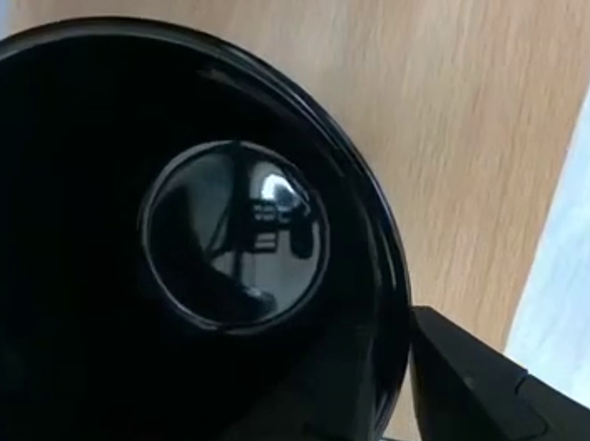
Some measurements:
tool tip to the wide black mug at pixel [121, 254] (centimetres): 10.6
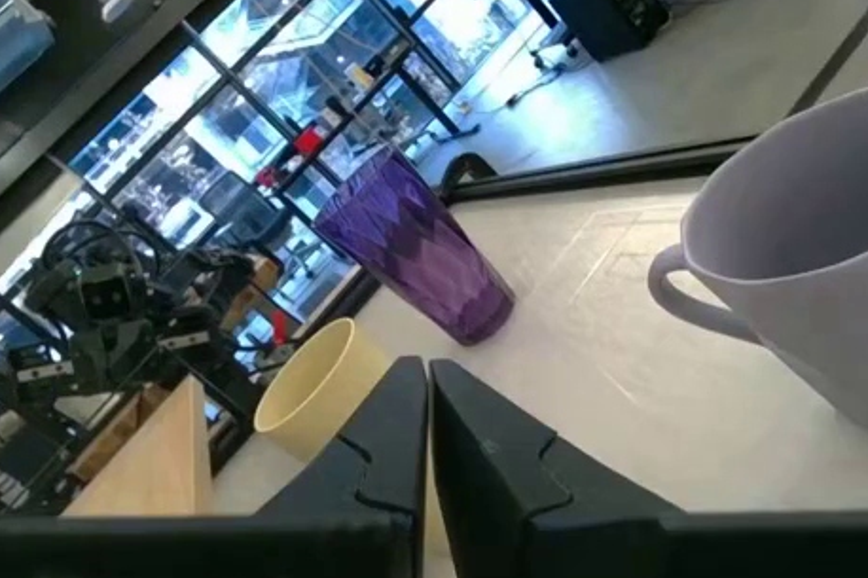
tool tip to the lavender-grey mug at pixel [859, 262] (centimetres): 12.6
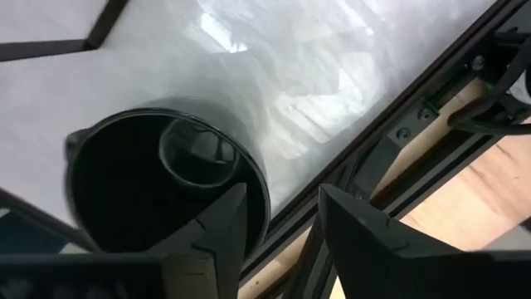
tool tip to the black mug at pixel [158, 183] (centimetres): 14.9
